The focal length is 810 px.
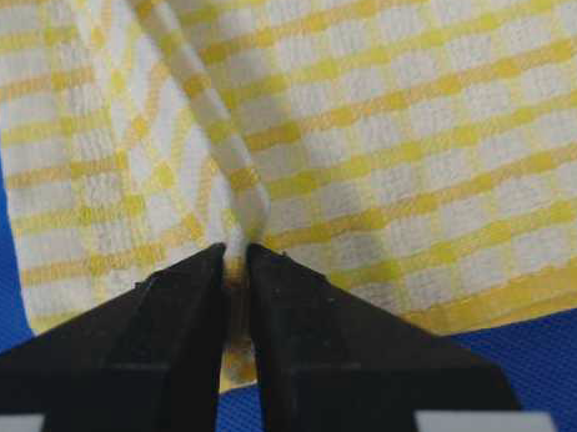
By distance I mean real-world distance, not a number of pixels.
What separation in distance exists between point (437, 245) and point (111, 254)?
76 millimetres

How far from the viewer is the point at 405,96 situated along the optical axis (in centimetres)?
19.7

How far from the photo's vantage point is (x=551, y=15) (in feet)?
0.653

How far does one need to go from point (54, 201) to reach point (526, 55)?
0.119 m

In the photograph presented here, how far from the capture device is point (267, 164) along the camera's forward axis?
7.66 inches

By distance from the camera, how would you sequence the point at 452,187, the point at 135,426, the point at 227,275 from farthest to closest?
the point at 452,187 → the point at 227,275 → the point at 135,426

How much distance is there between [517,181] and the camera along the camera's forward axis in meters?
0.189

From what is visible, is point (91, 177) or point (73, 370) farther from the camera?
point (91, 177)

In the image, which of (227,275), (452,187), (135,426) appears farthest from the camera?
(452,187)

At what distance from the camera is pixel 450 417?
0.079 metres

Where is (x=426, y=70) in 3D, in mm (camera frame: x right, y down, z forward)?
(33, -35, 198)

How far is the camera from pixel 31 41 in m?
0.211

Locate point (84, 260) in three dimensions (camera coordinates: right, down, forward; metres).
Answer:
(-0.049, 0.011, 0.191)

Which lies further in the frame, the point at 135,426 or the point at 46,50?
the point at 46,50

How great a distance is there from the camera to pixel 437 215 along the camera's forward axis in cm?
18.8

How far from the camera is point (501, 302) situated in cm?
18.2

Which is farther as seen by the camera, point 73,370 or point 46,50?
point 46,50

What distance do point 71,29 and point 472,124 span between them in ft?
0.344

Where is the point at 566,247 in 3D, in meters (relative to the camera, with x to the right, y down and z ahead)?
(0.062, 0.007, 0.184)

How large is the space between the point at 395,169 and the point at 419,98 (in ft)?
0.062

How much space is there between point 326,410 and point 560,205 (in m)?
0.122

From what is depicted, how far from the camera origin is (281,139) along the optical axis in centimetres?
19.6
